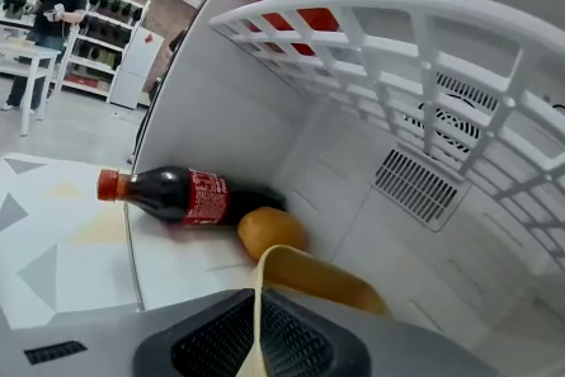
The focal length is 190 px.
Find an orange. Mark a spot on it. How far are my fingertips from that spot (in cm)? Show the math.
Where the fingertips would meet: pixel (245, 282), depth ≈ 10.7 cm
Orange: pixel (269, 231), depth ≈ 20.1 cm
Ahead = object depth − fingertip depth = 20.1 − 10.7 = 9.4 cm
Right of the fingertips ≈ 2.0 cm
Down from the fingertips ≈ -1.1 cm
Distance = √(ahead² + right² + down²) = √(9.4² + 2.0² + (-1.1)²) = 9.7 cm
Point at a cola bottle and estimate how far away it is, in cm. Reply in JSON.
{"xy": [180, 197], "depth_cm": 18.0}
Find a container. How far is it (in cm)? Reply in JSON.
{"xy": [324, 283], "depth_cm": 16.6}
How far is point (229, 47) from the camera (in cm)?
16.6
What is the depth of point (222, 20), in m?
0.124
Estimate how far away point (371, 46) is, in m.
0.071
